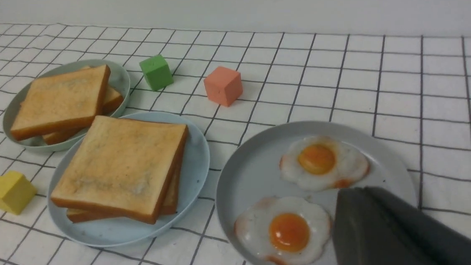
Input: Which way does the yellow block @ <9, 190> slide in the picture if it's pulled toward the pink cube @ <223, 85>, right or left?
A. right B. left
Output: A. right
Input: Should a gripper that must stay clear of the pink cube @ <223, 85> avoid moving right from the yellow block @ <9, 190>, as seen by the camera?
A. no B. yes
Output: B. yes
